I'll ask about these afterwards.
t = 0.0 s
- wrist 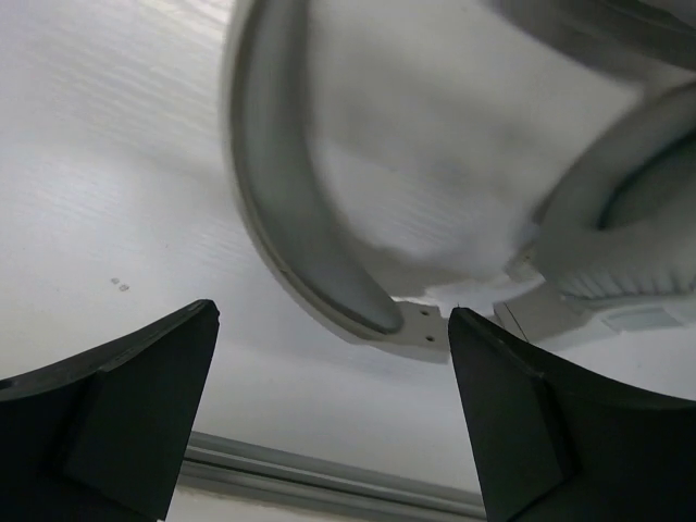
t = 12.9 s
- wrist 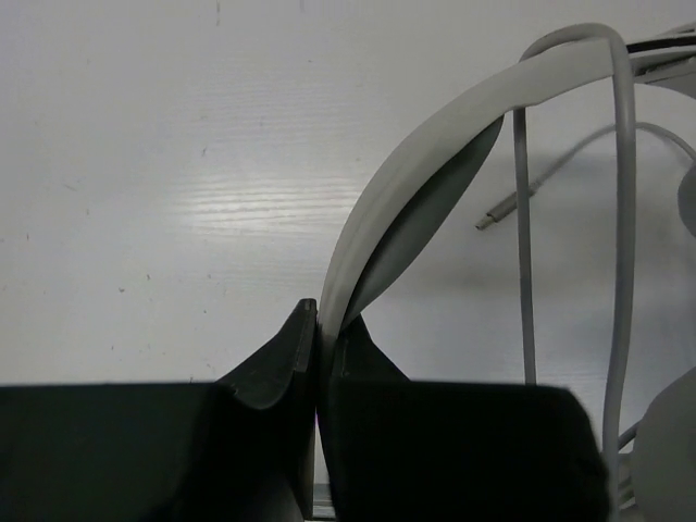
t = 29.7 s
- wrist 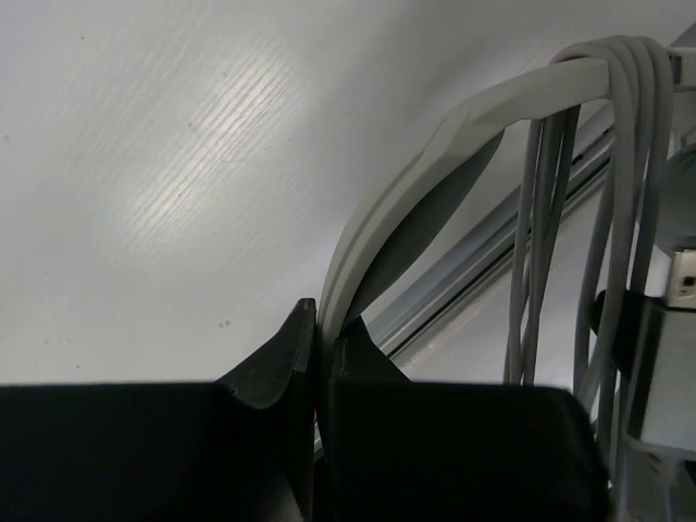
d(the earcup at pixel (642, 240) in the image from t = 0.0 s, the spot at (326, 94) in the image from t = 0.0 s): 13 centimetres.
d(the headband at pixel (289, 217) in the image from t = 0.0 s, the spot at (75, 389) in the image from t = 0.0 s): 14 centimetres.
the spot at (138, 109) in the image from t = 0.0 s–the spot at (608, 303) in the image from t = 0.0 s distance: 20 centimetres.
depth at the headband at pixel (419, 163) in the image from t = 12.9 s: 10 centimetres.
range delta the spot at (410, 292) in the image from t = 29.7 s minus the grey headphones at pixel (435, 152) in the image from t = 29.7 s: 22 centimetres.
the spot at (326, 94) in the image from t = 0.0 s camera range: 18 centimetres.
